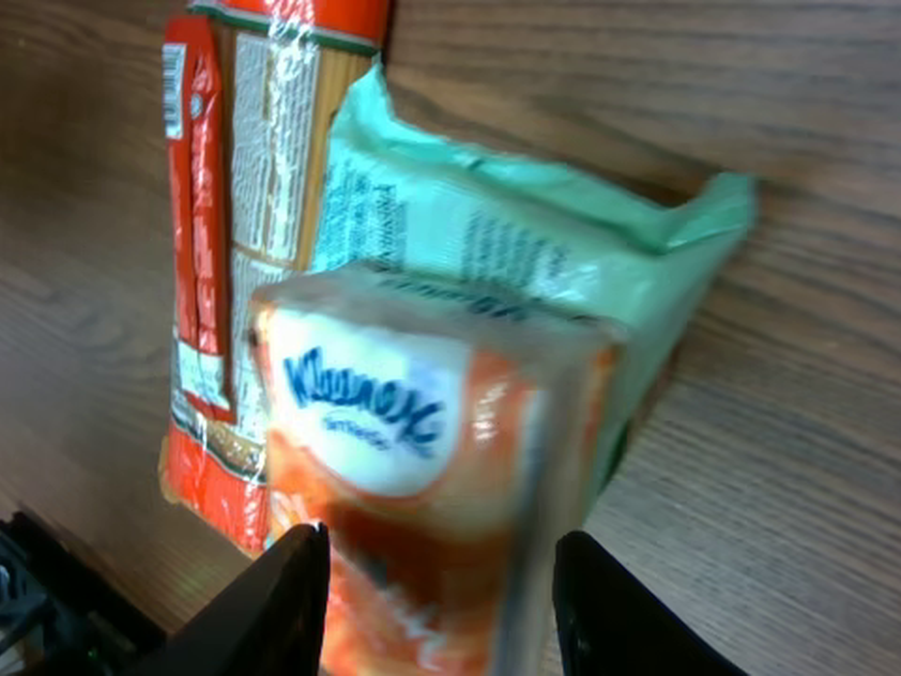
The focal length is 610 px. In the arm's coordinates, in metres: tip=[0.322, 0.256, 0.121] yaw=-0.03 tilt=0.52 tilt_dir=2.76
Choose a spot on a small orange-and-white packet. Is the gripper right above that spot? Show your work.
Small orange-and-white packet: pixel (470, 507)
Spot straight below the gripper: (440, 559)
Gap right in the picture ~ 0.008 m
Gap up in the picture ~ 0.013 m
Picture right, in the arm's axes = (cos(yaw), sin(yaw)) = (cos(-0.03), sin(-0.03)) = (1.000, -0.030)
Picture up, in the arm's axes = (-sin(yaw), cos(yaw)) = (0.030, 1.000)
Move = gap right * picture right + gap up * picture up = 0.008 * (1.000, -0.030) + 0.013 * (0.030, 1.000) = (0.008, 0.013) m
Target = tip + move = (0.322, 0.256) + (0.008, 0.013) = (0.330, 0.269) m
Distance to move = sqrt(0.008**2 + 0.013**2) = 0.015 m
Lined up (within 0.02 m)? 0.015 < 0.02, so yes
